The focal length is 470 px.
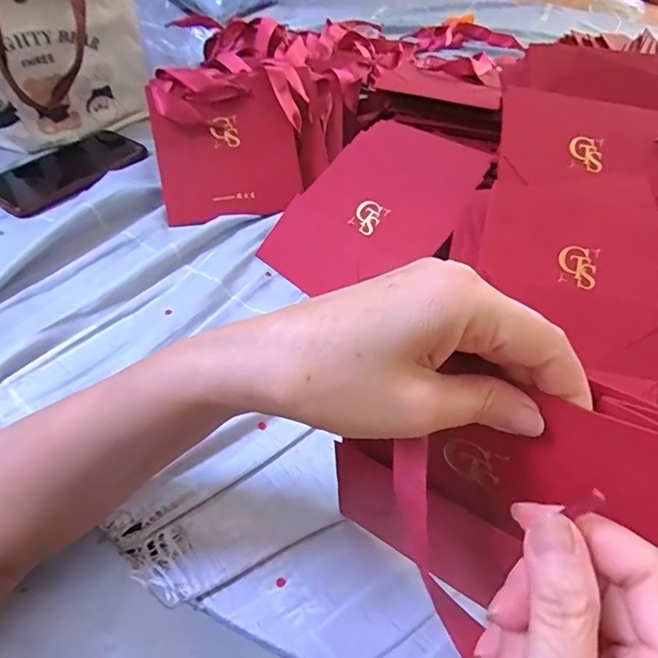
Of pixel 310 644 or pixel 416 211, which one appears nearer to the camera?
pixel 310 644

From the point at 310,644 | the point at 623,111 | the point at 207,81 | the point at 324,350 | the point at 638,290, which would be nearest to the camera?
the point at 324,350

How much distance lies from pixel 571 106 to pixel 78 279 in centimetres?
45.6

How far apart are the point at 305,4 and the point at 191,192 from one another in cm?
75.2

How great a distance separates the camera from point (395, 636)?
0.816 ft

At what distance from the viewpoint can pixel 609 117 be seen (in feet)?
1.318

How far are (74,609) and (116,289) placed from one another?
0.862 m

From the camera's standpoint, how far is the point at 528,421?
17.5cm

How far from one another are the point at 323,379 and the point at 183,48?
0.678 m

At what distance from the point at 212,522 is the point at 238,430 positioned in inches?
2.44

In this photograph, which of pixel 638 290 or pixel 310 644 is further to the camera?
pixel 638 290

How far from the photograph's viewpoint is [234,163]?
0.488 meters

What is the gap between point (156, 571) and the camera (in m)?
0.262

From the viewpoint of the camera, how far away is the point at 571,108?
0.409 m

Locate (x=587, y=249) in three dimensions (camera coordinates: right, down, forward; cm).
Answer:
(18.7, -5.7, 34.2)

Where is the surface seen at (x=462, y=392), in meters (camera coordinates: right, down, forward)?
(0.046, 0.022, 0.163)

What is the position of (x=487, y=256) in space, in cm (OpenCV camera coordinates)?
(11.5, -5.2, 34.2)

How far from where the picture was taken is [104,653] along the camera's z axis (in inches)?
35.79

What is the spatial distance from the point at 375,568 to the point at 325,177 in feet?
1.101

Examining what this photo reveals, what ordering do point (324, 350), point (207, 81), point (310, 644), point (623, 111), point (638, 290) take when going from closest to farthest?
point (324, 350) < point (310, 644) < point (638, 290) < point (623, 111) < point (207, 81)

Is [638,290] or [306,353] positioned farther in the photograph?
[638,290]

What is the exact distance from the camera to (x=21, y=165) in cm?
54.2

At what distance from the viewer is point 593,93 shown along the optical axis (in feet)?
1.361
